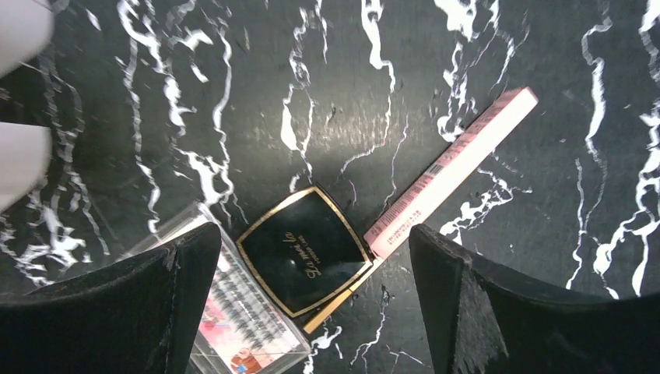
The square black compact @ <303, 251> and the rectangular palette @ <246, 324> sit about 0.069 meters from each other.
The physical width of the thin pink stick @ <454, 165> comes out to 0.021 meters.
End to end, the thin pink stick @ <454, 165> spans about 0.131 meters.
